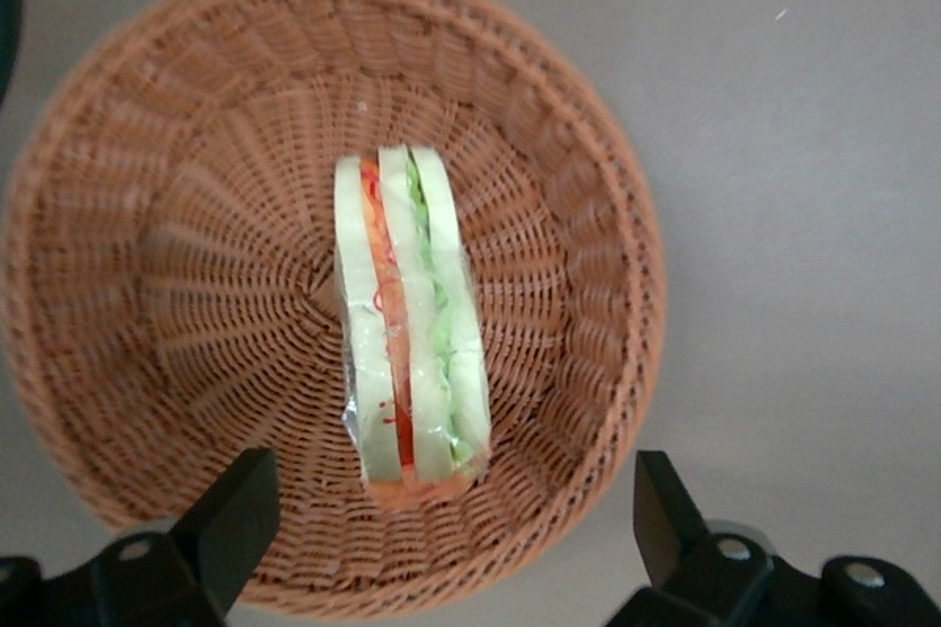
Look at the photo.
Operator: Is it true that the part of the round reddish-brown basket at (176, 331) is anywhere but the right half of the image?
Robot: Yes
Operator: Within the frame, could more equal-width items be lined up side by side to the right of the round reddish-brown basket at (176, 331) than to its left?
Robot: Yes
